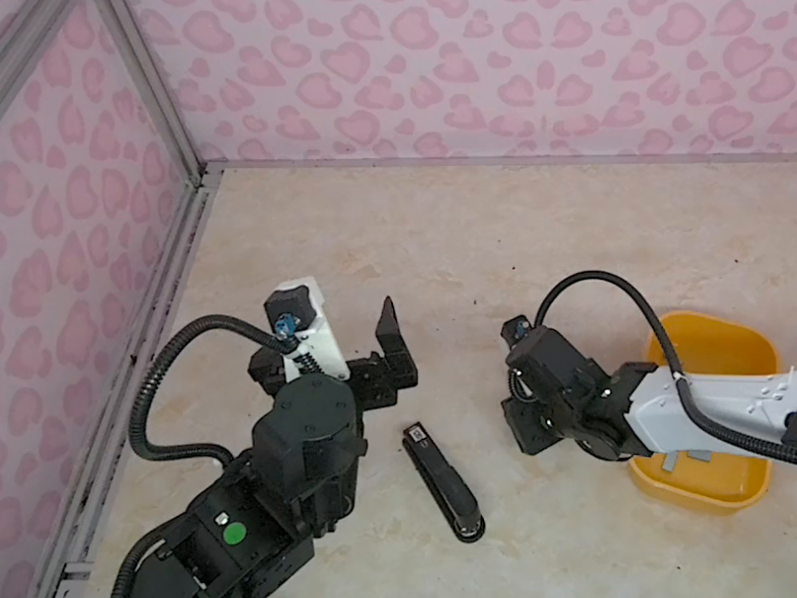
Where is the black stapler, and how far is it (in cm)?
(453, 495), 85.8 cm
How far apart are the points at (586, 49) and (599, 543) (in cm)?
67.7
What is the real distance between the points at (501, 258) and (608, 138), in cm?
29.2
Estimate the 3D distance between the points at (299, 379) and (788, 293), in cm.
77.1
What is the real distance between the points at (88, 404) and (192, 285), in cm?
20.6
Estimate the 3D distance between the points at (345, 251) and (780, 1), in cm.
73.2
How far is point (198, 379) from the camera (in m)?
0.99
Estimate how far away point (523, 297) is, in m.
1.06
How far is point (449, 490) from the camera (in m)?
0.86
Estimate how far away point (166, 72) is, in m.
1.13
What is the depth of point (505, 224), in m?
1.16
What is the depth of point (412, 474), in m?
0.89
